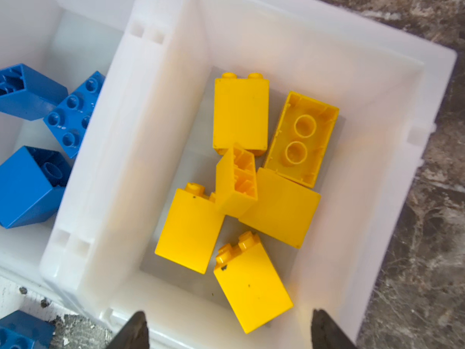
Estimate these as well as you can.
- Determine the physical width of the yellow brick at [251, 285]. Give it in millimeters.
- Around 32 mm.
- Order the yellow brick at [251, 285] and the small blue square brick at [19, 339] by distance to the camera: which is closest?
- The yellow brick.
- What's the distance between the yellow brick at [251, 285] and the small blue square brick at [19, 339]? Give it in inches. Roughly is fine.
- Around 6 in.
